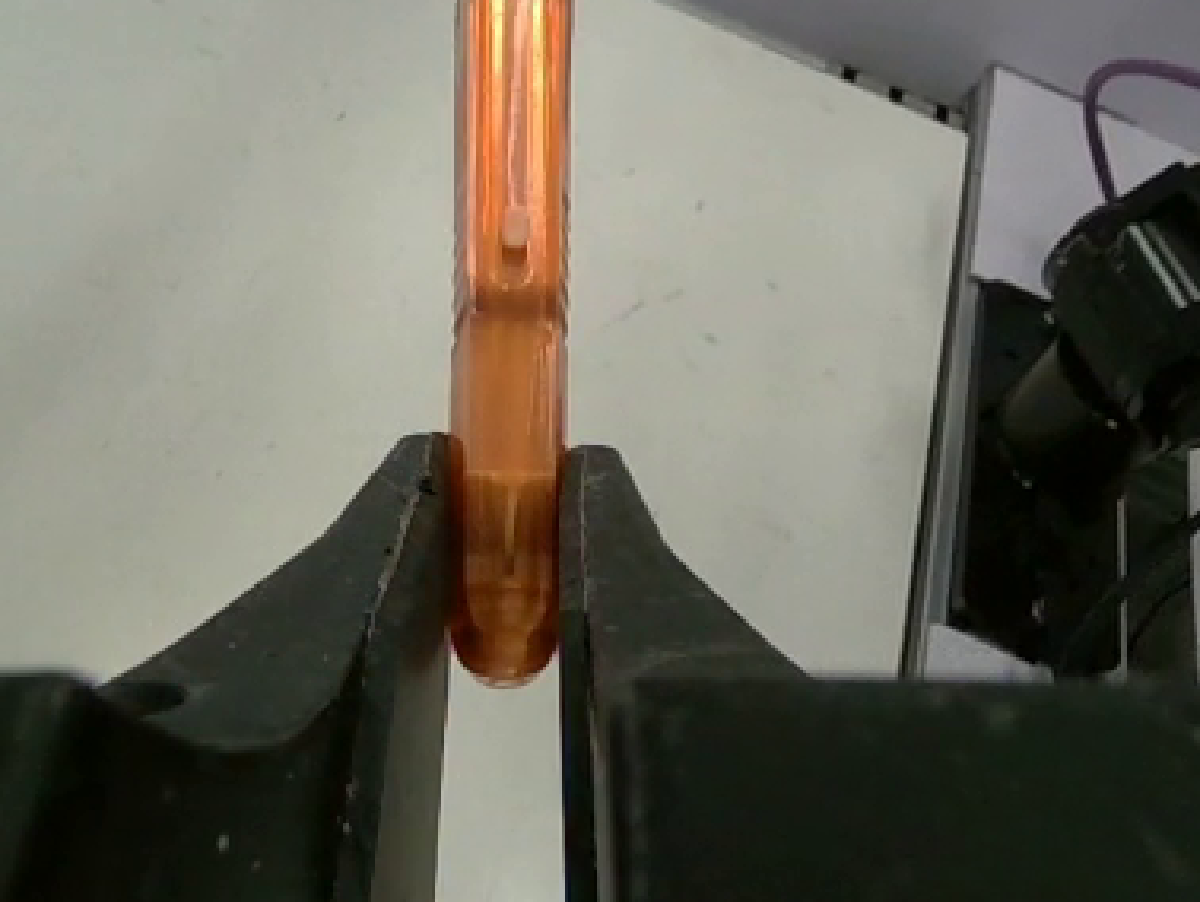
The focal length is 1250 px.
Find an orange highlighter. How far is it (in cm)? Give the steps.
Location: (512, 195)
Edge pixels: (455, 306), (566, 309)
Span in pixels = √((566 − 455)² + (309 − 306)²) = 111 px
True span ≈ 1.2 cm
Distance = focal length × true span ÷ span in pixels = 1250 × 1.2 ÷ 111 = 13.5 cm
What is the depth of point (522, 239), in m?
0.137
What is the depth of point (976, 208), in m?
0.654
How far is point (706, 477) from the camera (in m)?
0.501
